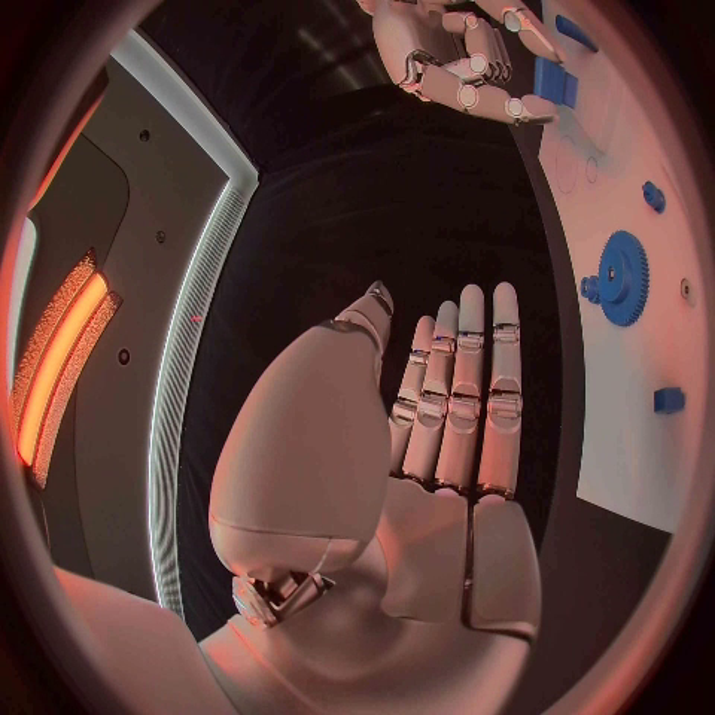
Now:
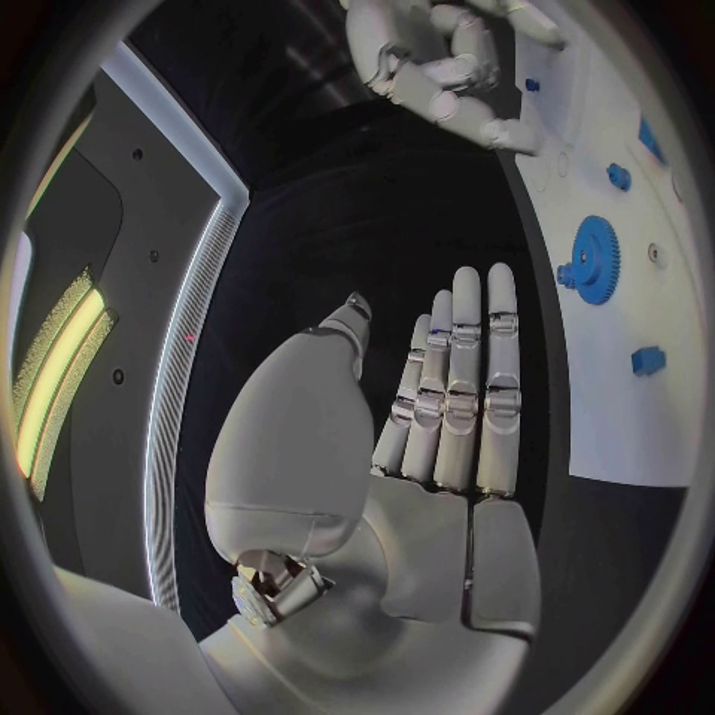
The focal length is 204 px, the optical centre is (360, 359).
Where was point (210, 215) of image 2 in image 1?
[218, 196]
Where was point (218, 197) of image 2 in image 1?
[226, 178]
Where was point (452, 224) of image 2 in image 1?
[467, 216]
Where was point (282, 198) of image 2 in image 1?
[292, 180]
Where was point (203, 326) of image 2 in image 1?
[209, 307]
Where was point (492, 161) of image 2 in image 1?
[513, 155]
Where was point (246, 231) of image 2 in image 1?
[255, 212]
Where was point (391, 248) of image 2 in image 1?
[403, 236]
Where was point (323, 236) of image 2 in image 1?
[334, 220]
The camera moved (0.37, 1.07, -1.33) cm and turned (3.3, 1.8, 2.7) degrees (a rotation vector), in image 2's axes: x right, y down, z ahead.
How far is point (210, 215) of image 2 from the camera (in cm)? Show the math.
Same point in image 1: (218, 196)
Lens distortion: too large to triangulate
Depth ~ 112.0 cm
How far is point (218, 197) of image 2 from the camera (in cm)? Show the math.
Same point in image 1: (226, 178)
Lens distortion: too large to triangulate
Depth ~ 114.8 cm
